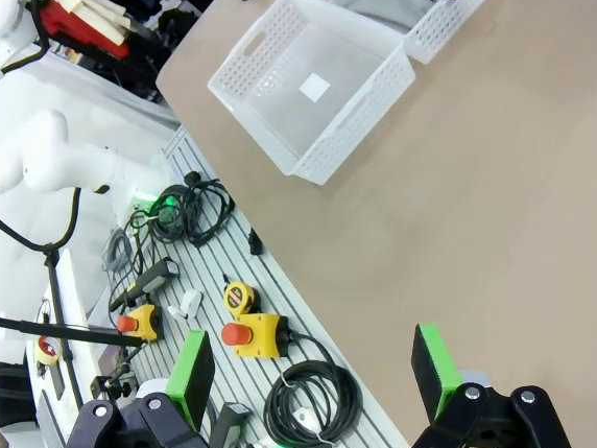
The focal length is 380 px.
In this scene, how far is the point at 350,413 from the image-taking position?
1.661 ft

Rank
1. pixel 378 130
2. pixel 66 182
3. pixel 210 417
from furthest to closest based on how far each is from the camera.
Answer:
pixel 66 182 > pixel 210 417 > pixel 378 130

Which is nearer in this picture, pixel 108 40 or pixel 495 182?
pixel 495 182

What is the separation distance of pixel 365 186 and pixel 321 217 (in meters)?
0.071

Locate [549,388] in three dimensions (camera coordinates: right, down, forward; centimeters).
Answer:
(23.8, 15.6, 28.0)

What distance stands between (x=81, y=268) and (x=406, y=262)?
6.686 ft

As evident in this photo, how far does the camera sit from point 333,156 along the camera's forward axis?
46.7 centimetres

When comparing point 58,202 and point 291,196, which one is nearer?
point 291,196

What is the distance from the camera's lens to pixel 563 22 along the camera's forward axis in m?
0.342

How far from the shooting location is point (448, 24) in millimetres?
414

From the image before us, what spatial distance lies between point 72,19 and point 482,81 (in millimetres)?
1771

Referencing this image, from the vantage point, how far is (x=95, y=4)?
1.265 meters

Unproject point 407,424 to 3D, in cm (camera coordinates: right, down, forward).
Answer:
(11.5, 21.3, 35.4)

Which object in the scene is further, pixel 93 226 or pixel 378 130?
pixel 93 226

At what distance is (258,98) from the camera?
63.1 cm

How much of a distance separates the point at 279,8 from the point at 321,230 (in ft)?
1.260

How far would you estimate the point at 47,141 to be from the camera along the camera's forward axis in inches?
26.40

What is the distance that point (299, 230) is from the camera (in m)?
0.507

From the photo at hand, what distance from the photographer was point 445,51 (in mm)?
439

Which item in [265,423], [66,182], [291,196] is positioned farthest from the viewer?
[66,182]

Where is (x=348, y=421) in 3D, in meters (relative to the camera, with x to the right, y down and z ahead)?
(0.071, 0.288, 0.501)

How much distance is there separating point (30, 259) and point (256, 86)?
65.14 inches

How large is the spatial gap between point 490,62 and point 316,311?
37.9 centimetres
